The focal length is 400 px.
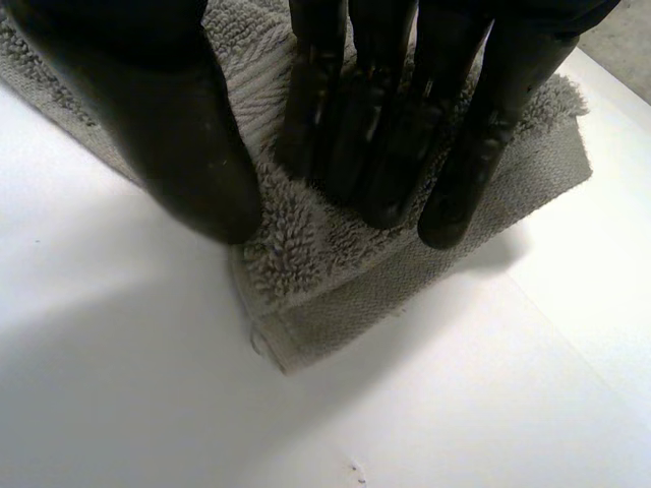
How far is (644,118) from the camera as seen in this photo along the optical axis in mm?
468

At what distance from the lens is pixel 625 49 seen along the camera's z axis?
530 mm

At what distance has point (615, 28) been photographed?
53.0 centimetres
